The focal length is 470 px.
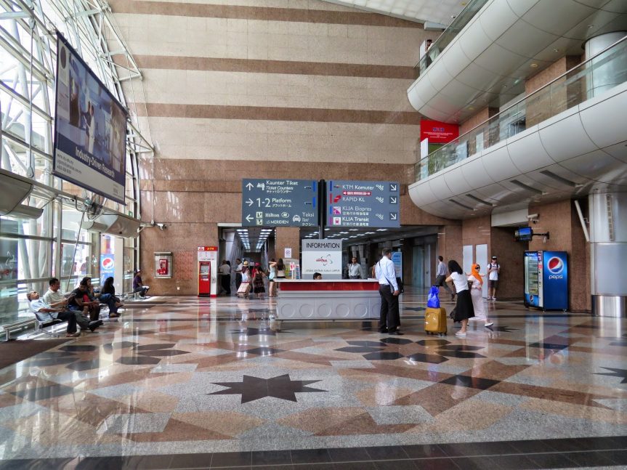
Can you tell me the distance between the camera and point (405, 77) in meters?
23.3

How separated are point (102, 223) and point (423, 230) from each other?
54.8 feet

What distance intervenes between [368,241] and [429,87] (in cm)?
1857

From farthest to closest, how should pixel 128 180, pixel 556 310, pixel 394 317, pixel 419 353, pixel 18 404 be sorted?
pixel 128 180, pixel 556 310, pixel 394 317, pixel 419 353, pixel 18 404

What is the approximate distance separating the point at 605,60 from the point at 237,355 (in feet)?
33.5

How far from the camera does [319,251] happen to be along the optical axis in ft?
42.3

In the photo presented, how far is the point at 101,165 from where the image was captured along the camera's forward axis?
38.5ft

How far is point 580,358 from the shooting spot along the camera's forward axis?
25.0ft

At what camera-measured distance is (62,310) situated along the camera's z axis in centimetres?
1009

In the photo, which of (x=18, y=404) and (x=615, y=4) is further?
(x=615, y=4)

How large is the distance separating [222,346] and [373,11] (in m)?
19.9

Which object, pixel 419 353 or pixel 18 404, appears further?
pixel 419 353

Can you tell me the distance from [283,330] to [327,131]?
13752 mm

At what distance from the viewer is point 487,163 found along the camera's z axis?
15.6 metres

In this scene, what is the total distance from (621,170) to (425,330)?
6.63 m

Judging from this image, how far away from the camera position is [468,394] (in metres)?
5.55

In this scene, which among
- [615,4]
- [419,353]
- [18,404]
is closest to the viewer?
[18,404]

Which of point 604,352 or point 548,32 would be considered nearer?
point 604,352

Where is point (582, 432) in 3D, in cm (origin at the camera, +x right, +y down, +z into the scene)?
(243, 179, 430)

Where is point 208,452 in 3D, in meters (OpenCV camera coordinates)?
(-0.86, 1.76, 3.85)

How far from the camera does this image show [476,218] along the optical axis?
21.9 m

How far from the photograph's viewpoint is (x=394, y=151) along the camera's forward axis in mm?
23109

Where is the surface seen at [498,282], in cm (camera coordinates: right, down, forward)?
(799, 208, 2055)
